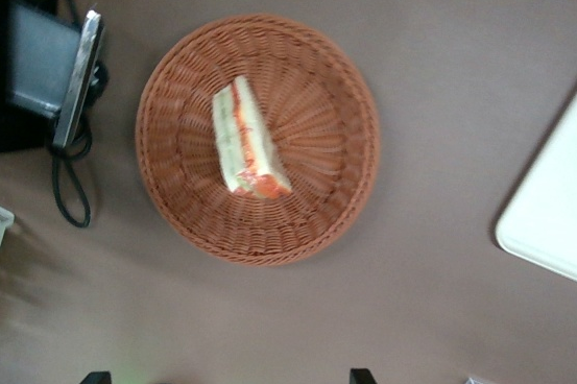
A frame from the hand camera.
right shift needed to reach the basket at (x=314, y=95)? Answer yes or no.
yes

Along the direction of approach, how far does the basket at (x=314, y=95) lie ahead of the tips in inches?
14.3

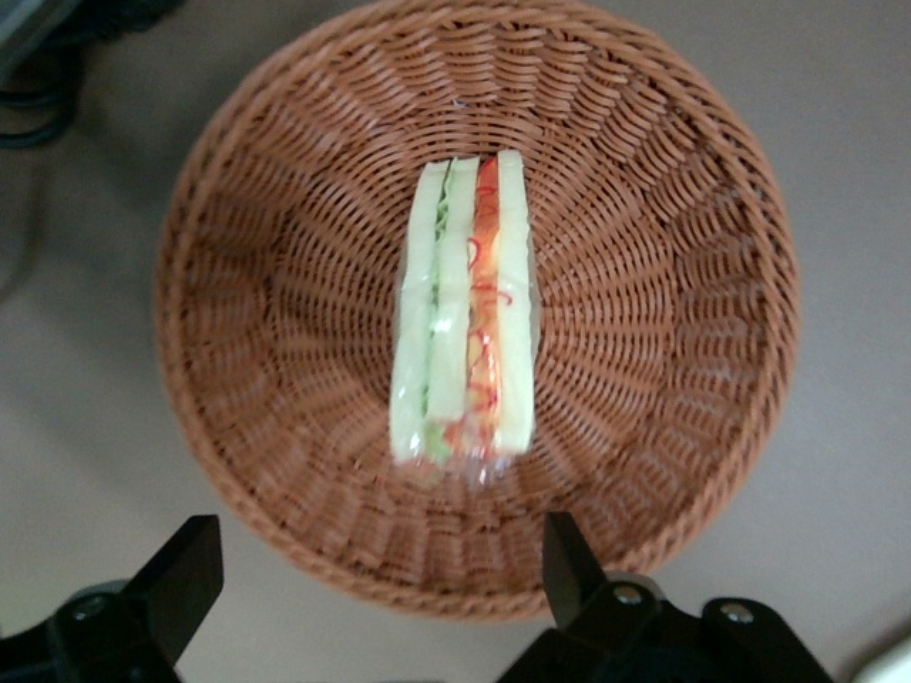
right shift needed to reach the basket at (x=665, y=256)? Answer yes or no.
yes

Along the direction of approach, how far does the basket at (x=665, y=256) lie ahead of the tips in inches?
5.2

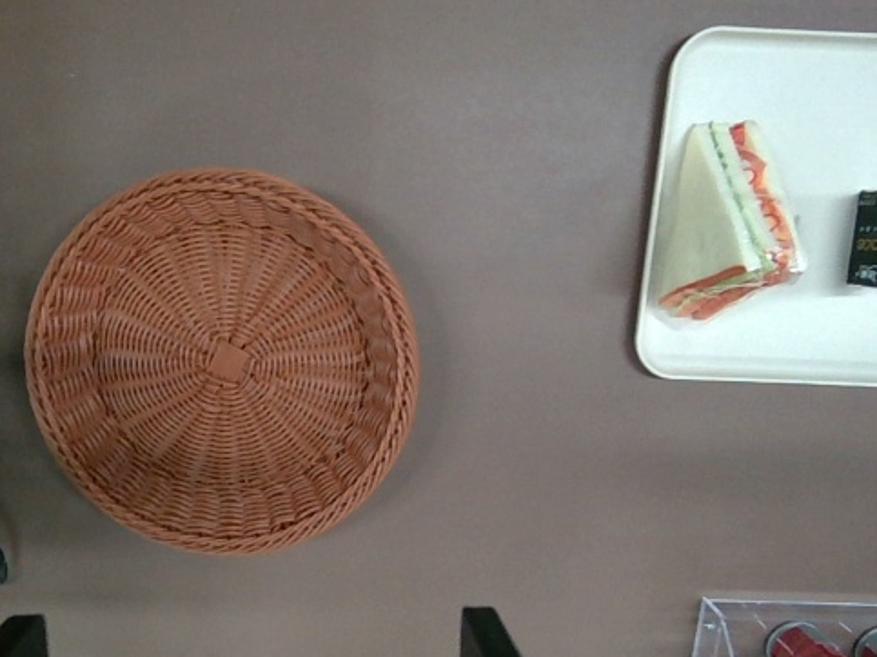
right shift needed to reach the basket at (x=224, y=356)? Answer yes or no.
no

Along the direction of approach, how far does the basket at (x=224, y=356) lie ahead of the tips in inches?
16.2

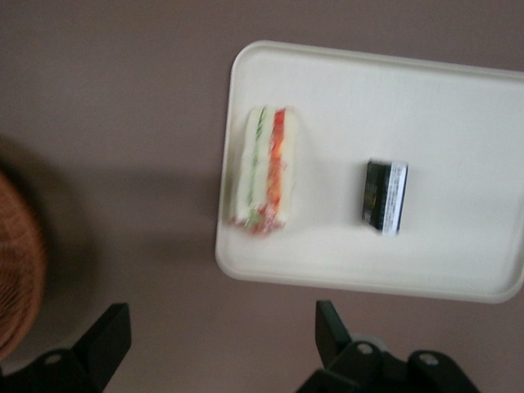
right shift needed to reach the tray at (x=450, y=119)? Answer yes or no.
yes

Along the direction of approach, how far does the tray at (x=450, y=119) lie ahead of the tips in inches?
8.6

